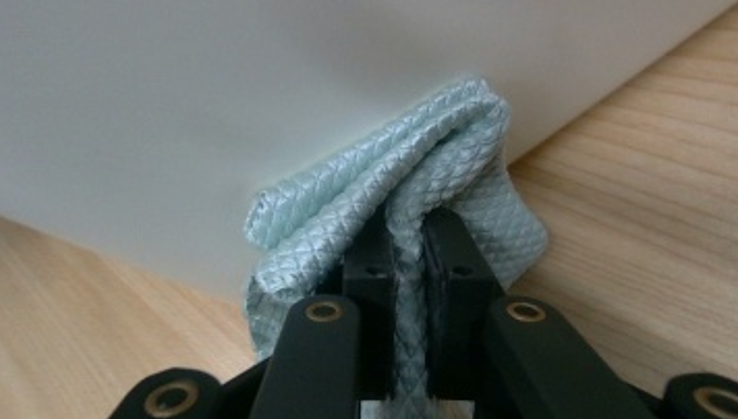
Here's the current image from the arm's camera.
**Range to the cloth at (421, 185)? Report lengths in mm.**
97 millimetres.

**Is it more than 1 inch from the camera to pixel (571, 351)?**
yes

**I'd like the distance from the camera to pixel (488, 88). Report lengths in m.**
Around 0.102 metres.

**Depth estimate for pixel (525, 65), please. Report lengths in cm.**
Depth: 11.7 centimetres.

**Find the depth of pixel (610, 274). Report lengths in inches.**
Around 4.7 inches.

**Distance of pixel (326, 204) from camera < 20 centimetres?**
yes

